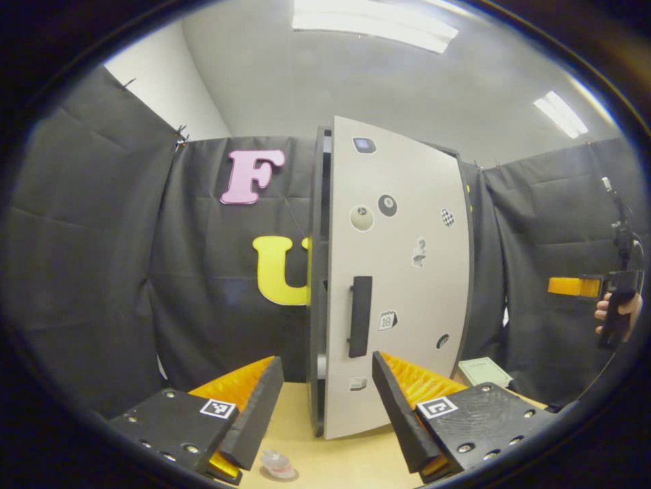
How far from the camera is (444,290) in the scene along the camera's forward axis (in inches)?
20.00

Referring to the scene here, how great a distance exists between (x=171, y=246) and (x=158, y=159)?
1.821 ft

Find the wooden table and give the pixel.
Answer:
(328, 462)

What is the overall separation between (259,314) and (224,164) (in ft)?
2.912

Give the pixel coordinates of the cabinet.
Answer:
[318,272]

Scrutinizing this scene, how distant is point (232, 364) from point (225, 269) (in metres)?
0.533

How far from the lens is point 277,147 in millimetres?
1074

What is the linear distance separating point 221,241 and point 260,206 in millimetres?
265

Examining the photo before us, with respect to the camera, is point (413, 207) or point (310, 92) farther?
point (310, 92)

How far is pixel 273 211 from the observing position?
0.996 metres

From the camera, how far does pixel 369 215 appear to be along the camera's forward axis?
0.492m

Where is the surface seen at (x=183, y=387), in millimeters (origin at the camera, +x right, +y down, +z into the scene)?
(-801, 903, 752)

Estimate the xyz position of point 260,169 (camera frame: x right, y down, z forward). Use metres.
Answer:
(-0.339, -0.441, 1.028)

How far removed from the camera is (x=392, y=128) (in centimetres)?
188.0

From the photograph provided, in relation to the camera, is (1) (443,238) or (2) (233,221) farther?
(2) (233,221)

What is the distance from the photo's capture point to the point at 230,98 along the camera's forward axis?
66.13 inches

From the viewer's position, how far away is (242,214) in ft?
3.185

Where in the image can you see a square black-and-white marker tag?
(218, 408)

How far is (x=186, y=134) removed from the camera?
1.053m

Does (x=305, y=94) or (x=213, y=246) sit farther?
(x=305, y=94)
